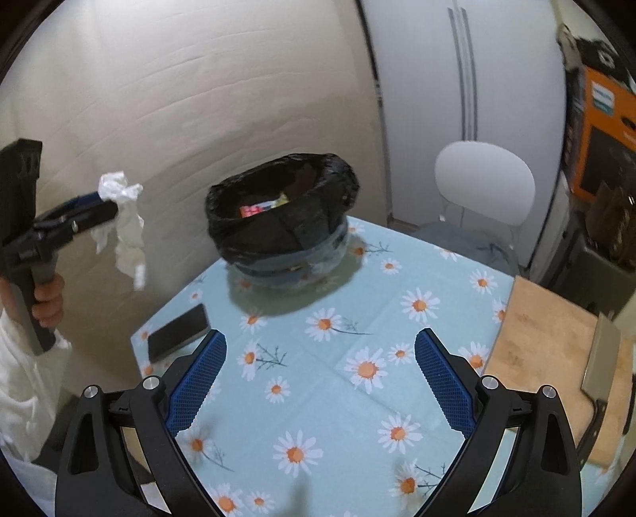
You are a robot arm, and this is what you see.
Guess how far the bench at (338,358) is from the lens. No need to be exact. Roughly 339mm
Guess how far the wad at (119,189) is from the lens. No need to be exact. Roughly 192mm
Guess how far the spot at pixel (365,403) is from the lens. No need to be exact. Roughly 282mm
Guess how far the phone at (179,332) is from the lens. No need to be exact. Roughly 424mm
